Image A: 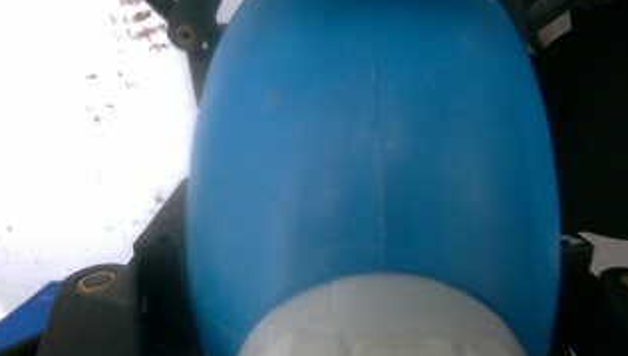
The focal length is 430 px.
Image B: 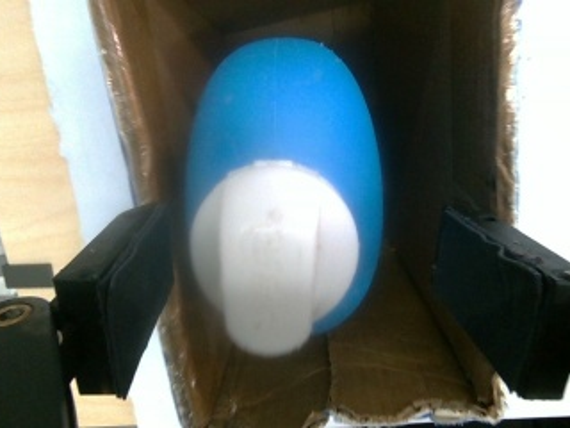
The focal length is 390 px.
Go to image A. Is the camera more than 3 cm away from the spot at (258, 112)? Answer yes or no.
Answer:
Yes.
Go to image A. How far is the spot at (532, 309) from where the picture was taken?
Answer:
About 7.2 cm.
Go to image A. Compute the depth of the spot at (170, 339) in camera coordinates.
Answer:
About 8.2 cm.
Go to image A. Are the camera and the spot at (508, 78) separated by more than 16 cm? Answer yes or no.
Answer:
No.
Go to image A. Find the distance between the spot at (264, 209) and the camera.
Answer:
About 6.9 cm.
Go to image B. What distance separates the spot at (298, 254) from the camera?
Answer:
About 9.6 cm.
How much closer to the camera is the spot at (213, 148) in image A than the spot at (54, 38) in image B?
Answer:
18.4 cm.
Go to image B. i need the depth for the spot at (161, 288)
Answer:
About 8.7 cm.
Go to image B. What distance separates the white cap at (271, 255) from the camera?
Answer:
About 9.6 cm.
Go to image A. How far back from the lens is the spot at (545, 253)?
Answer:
About 7.2 cm.
